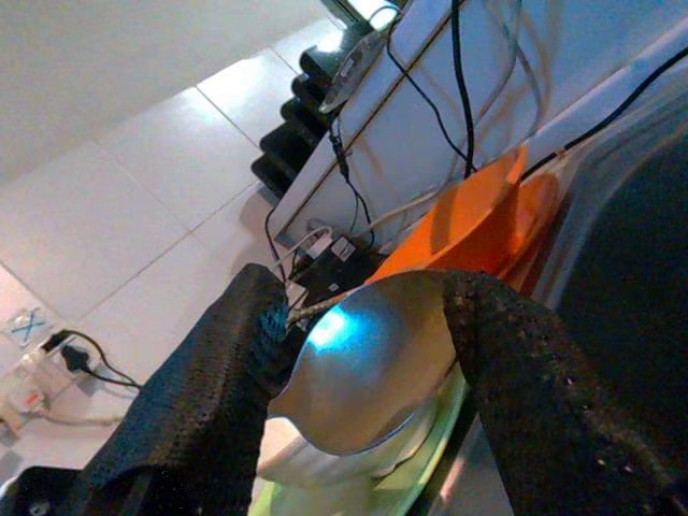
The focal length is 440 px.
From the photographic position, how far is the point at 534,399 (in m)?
0.067

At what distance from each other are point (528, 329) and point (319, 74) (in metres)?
0.642

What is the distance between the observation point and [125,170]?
2.876 feet

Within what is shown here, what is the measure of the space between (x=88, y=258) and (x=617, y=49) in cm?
84.9

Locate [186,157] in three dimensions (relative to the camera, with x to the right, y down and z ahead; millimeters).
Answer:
(-338, -207, 935)

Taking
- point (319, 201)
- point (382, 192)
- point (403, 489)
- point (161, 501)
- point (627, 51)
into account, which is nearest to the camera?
point (161, 501)

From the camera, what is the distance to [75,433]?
0.691 m

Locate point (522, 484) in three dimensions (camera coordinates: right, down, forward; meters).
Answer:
(0.029, 0.037, 0.068)

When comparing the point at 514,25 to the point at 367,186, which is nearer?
the point at 514,25

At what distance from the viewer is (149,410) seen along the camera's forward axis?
2.38 inches

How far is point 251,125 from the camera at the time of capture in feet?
3.361

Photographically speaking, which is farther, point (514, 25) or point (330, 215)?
point (330, 215)

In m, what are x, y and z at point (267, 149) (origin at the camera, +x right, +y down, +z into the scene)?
(-0.145, -0.199, 0.834)

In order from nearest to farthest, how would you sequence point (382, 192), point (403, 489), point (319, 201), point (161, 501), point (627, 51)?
1. point (161, 501)
2. point (403, 489)
3. point (627, 51)
4. point (382, 192)
5. point (319, 201)

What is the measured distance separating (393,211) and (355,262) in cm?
12.0

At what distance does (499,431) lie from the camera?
75 millimetres

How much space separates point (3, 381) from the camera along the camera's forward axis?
0.683 metres

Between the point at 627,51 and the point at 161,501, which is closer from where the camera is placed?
the point at 161,501

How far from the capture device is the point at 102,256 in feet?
2.636

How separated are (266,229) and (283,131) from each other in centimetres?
21.5

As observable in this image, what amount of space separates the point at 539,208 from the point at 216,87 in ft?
2.884

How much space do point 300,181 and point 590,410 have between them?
28.63 inches

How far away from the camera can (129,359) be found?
0.756 meters
